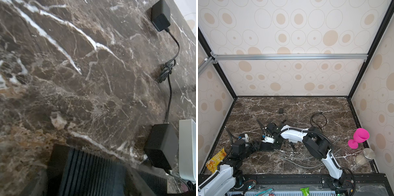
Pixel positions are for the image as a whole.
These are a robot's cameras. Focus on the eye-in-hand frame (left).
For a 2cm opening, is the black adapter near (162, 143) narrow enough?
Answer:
No.
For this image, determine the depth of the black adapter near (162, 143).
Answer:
About 17.5cm.
